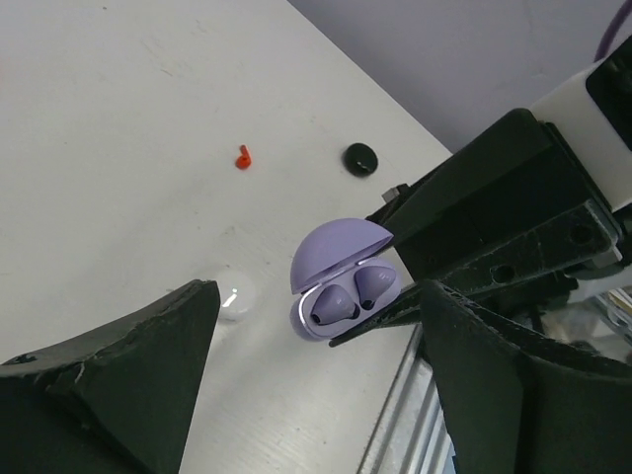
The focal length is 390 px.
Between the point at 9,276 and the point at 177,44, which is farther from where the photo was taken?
the point at 177,44

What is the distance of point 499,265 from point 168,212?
1.011 ft

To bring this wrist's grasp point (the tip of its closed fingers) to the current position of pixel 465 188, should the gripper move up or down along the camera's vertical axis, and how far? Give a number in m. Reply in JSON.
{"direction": "up", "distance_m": 0.041}

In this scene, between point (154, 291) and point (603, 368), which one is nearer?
point (603, 368)

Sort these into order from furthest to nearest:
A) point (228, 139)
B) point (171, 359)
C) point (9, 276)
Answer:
point (228, 139) → point (9, 276) → point (171, 359)

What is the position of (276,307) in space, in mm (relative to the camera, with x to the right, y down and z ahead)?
(-39, 67, 388)

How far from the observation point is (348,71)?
620mm

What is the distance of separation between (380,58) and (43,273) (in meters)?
0.589

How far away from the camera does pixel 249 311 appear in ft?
1.198

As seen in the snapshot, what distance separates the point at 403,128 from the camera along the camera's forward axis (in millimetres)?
626

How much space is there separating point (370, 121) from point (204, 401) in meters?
0.452

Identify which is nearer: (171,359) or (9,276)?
(171,359)

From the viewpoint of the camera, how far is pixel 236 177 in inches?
17.00

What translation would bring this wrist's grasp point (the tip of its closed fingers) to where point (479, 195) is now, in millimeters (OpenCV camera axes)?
(79, -40, 38)

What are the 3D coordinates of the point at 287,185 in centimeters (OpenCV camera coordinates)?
(-3.4, -6.6, 46.2)

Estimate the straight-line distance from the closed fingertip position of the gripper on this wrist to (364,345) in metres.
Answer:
0.291

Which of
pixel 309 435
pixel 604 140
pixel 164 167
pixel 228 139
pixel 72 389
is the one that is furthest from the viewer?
pixel 228 139

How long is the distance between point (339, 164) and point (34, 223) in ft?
1.127

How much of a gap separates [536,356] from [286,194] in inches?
15.58

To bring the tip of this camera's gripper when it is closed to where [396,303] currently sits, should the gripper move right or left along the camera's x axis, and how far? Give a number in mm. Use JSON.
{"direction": "right", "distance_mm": 34}

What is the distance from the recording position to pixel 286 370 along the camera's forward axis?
366mm

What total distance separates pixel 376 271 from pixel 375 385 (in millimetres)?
289

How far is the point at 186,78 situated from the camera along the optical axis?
45.8cm

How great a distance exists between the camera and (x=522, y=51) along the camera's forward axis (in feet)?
1.839

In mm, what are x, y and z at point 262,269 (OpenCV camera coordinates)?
(-56, 29, 399)

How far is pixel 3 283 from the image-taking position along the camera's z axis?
0.289 meters

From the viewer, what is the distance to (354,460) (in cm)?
36.0
